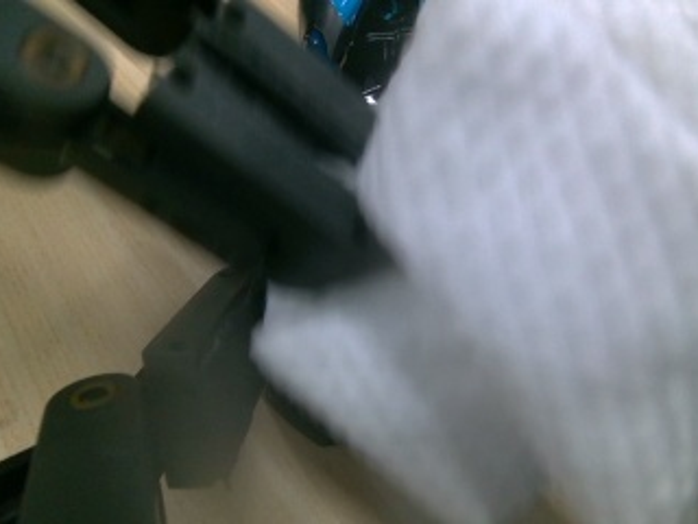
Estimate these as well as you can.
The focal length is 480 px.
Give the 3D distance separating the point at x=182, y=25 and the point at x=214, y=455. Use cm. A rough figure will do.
6 cm

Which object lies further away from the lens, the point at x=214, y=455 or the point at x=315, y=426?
the point at x=315, y=426

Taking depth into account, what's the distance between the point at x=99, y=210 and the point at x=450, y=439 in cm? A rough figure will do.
11 cm

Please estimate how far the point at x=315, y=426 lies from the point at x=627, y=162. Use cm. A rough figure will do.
7 cm

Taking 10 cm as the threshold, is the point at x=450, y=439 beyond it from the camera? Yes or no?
no

